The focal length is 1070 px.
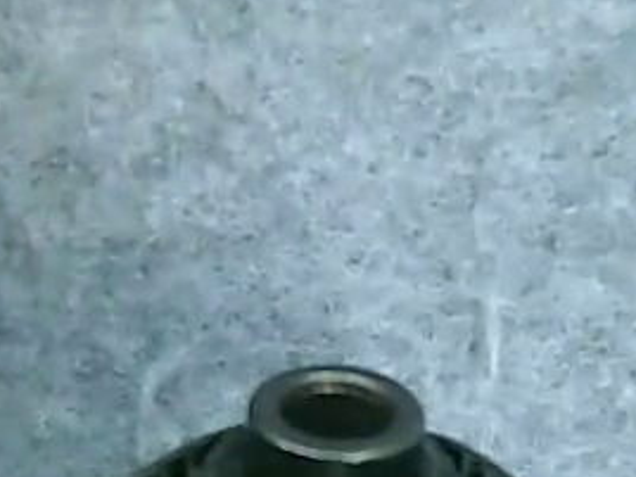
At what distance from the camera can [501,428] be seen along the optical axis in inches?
6.47

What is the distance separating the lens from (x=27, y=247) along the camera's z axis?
0.178 metres

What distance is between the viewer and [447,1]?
17.2 centimetres

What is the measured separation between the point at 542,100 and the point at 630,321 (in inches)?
1.47

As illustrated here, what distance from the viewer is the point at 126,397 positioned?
174mm

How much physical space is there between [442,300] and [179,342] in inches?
1.69

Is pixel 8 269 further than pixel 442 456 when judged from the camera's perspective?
Yes

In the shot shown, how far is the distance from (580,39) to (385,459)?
3.62 inches

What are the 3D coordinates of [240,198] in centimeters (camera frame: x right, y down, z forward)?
(-1.2, -0.6, 17.4)

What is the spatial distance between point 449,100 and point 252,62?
33mm

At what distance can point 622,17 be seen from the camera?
167mm

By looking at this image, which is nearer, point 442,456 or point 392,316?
point 442,456

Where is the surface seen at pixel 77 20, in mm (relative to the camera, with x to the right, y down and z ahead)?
(-40, -36, 181)

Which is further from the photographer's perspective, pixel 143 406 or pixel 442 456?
pixel 143 406

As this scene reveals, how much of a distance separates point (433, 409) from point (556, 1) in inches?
2.66

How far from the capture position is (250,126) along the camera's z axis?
0.573ft

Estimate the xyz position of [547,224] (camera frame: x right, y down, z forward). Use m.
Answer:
(0.036, -0.002, 0.166)

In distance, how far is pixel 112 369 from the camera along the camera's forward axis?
174mm

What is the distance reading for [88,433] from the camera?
174mm

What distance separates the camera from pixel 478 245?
0.549 ft
